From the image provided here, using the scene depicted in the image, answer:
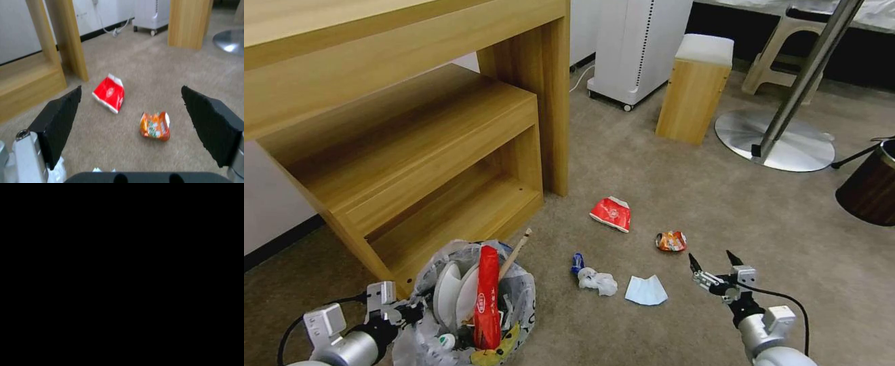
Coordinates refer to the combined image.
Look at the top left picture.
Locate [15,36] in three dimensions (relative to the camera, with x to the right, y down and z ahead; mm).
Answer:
(-847, -311, 967)

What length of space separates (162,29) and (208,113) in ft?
4.387

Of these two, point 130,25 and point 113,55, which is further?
point 130,25

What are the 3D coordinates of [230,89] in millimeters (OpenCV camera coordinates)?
(459, 2, 519)

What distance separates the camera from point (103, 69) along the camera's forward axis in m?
0.794

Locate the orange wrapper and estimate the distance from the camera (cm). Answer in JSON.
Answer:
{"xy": [155, 126], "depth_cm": 39.3}

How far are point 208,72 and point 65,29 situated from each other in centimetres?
76.7

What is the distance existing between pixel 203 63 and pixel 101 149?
2.175ft

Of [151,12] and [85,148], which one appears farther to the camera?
[151,12]

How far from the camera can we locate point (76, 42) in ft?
1.998

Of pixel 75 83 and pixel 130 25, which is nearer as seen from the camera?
pixel 75 83

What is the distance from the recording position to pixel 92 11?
1.315m

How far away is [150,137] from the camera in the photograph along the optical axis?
1.312ft

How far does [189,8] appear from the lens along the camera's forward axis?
0.784m

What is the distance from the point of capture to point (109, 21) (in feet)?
4.866

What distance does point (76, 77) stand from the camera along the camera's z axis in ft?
2.439

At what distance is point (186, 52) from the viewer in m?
0.832

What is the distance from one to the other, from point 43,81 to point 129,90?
0.422 metres
